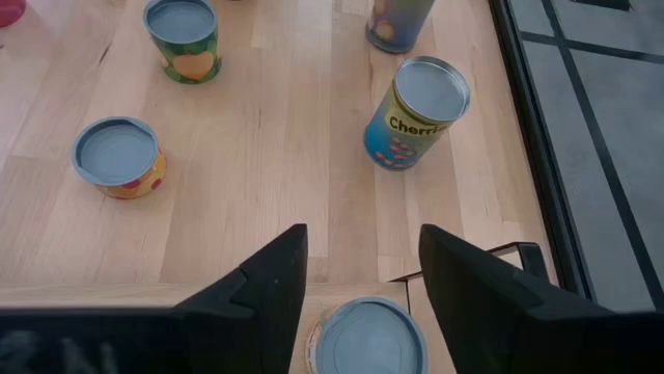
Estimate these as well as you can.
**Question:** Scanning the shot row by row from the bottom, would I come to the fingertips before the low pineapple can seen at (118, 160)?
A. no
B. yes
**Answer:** B

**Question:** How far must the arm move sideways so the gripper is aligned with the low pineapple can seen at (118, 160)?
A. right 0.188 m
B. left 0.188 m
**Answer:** B

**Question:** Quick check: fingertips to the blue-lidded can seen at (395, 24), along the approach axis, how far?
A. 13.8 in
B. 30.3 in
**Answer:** A

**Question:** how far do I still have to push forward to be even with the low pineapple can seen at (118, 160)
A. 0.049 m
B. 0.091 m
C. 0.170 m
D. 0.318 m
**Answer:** C

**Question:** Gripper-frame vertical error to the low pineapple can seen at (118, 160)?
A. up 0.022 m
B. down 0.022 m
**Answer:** B

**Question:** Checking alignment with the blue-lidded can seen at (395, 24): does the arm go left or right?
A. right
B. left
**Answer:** A

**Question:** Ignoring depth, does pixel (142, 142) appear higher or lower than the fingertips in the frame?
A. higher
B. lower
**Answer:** A

